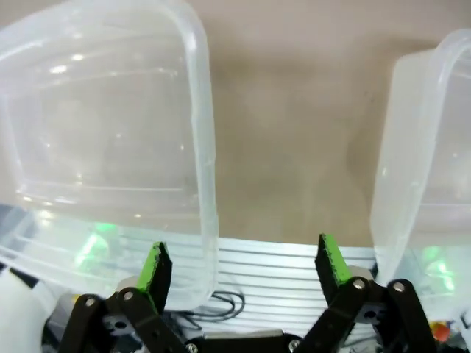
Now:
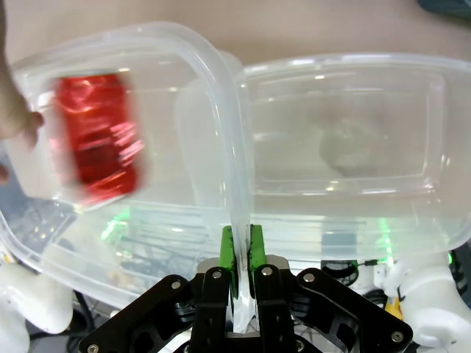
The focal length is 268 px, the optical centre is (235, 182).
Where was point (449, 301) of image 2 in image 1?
out of view
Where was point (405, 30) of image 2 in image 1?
out of view
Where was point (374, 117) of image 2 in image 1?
out of view
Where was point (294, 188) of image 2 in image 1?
[430, 214]
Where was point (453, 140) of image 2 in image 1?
out of view
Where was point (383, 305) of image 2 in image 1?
hidden
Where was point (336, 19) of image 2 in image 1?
out of view
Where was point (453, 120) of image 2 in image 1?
out of view
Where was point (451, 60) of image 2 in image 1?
out of view
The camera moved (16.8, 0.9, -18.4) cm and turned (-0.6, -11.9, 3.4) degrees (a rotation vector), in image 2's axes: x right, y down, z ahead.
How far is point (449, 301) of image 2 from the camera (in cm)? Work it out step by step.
Same point in image 1: out of view, so can't triangulate
Estimated depth ≈ 28.6 cm
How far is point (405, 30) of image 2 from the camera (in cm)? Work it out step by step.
Same point in image 1: out of view, so can't triangulate
Estimated depth ≈ 22.6 cm
